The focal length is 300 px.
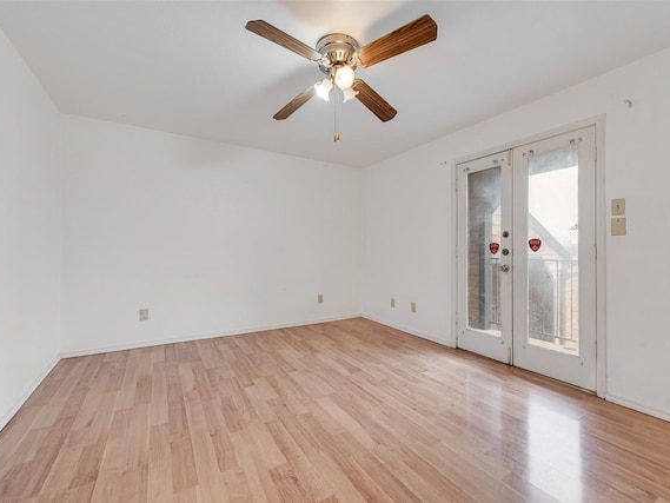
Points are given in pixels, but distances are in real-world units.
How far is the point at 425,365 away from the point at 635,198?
6.63ft

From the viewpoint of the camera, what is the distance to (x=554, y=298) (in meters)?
2.43

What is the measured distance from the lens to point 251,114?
114 inches

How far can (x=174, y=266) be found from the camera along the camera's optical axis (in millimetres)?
3469

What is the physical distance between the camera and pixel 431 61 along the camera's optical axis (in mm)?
2012

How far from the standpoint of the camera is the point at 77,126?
3.03 metres

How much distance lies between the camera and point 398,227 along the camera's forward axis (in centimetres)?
402

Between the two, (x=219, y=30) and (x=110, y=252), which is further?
(x=110, y=252)

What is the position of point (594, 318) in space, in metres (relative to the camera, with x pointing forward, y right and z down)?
(2.18, 1.95, 0.51)

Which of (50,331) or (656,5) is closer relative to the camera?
(656,5)

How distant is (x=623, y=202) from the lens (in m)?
2.03

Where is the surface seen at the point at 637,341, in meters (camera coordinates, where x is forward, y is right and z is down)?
(1.96, 2.06, 0.61)

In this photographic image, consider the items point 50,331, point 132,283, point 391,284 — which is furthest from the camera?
point 391,284

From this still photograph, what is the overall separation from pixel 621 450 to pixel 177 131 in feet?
14.6

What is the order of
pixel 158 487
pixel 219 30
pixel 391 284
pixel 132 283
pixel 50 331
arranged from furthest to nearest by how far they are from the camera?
pixel 391 284 > pixel 132 283 > pixel 50 331 > pixel 219 30 > pixel 158 487

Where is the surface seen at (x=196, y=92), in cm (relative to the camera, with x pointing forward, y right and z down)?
(247, -114, -131)

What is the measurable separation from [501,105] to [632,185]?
1.19 meters

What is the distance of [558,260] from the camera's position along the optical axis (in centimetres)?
238

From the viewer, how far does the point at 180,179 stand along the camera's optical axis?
3497mm

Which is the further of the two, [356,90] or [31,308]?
[31,308]

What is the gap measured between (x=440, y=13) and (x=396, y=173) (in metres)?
2.51

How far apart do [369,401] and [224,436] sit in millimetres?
963

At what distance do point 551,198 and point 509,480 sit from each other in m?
2.11
